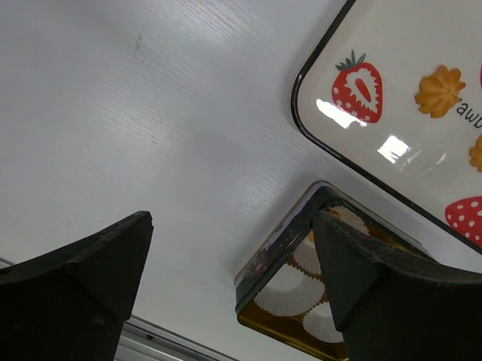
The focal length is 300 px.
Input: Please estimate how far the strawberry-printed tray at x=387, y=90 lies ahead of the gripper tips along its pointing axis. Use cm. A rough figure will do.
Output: around 16cm
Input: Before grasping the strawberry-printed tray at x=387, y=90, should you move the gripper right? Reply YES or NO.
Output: YES
